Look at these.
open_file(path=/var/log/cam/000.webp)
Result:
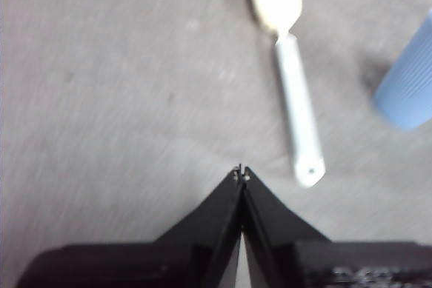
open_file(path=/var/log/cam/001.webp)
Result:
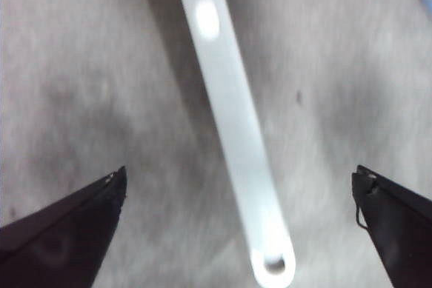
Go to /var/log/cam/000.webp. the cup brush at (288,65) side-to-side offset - Right: 45 millimetres
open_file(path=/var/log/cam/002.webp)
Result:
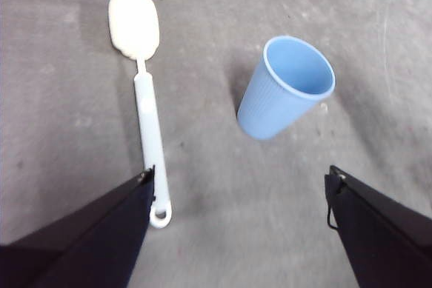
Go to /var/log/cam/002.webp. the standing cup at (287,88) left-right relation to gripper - Right
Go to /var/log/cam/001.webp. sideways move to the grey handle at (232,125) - Left: 4 millimetres
